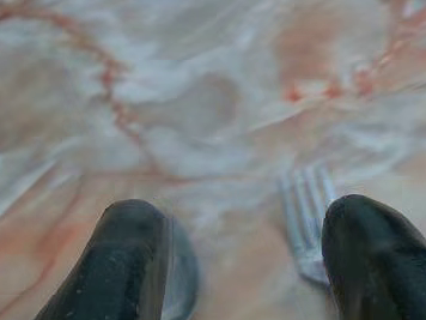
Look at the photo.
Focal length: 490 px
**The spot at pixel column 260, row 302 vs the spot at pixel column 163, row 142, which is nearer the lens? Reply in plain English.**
the spot at pixel column 260, row 302

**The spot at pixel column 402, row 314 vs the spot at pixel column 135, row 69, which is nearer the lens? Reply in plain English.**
the spot at pixel column 402, row 314

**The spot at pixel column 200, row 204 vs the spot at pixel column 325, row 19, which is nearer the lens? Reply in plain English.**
the spot at pixel column 200, row 204

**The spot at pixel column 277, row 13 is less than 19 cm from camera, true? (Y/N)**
N

